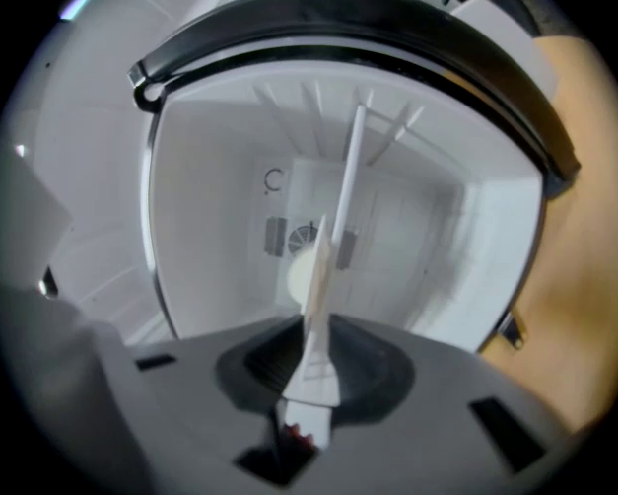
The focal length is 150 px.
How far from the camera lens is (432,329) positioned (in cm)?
18.2

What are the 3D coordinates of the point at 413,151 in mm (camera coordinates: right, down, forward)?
(118, -109, 128)

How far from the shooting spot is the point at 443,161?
0.119 meters

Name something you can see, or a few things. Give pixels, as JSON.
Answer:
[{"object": "food", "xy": [300, 273]}]

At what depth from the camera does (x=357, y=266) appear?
0.291 m

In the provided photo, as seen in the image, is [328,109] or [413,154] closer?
[328,109]

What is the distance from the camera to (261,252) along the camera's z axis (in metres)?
0.321

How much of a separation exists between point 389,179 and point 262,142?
0.227 m

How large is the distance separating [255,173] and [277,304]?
30.2 centimetres

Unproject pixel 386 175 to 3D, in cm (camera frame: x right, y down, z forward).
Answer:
(14.2, -13.3, 23.5)

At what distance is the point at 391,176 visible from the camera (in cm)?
23.4

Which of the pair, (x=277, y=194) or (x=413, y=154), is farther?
(x=277, y=194)

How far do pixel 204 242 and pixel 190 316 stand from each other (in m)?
0.114

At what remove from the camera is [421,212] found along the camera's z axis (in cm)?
24.0

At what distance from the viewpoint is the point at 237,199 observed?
0.244 m

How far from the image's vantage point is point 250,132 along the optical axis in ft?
0.518

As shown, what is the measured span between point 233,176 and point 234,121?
10.0 centimetres

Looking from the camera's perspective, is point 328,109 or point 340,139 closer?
point 328,109
